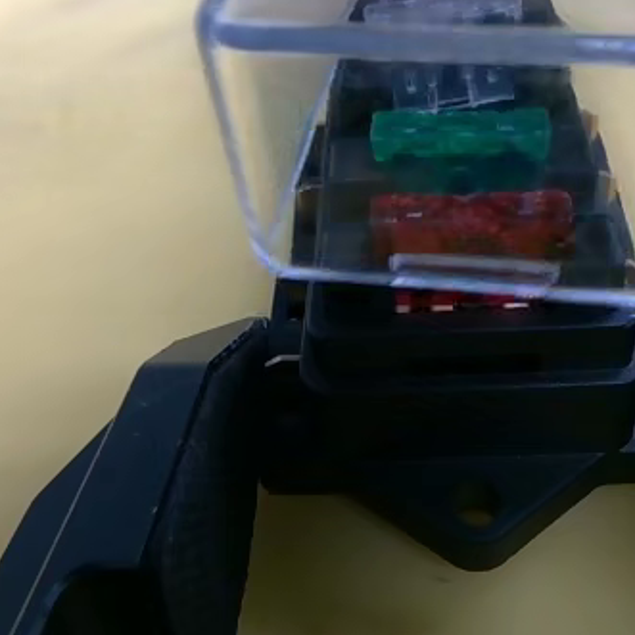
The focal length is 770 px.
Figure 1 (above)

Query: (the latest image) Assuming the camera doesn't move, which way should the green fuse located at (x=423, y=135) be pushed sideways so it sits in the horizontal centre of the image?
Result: left
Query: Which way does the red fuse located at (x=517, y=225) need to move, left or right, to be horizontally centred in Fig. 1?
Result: left
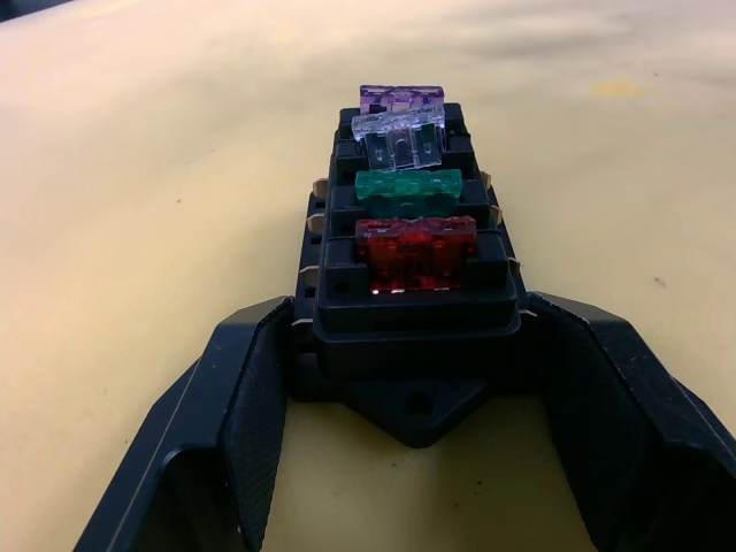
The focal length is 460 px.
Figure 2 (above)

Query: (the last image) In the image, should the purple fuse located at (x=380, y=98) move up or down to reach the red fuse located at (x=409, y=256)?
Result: down
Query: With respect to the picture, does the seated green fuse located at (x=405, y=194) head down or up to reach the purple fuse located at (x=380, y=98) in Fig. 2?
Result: up
